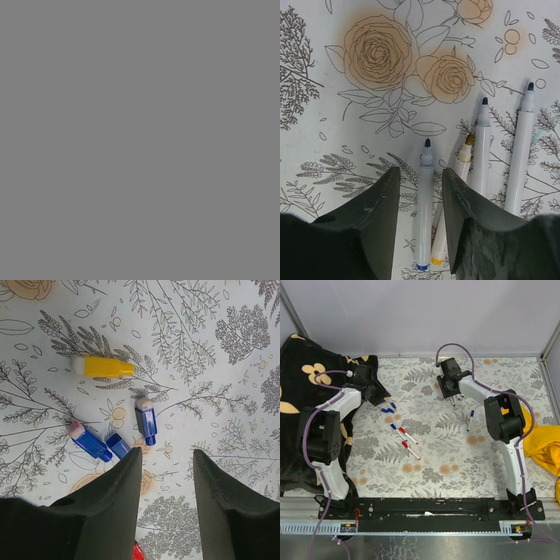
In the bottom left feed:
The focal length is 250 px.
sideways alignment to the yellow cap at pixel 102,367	Left by 4 centimeters
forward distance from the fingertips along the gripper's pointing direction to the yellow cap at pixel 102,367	5 centimeters
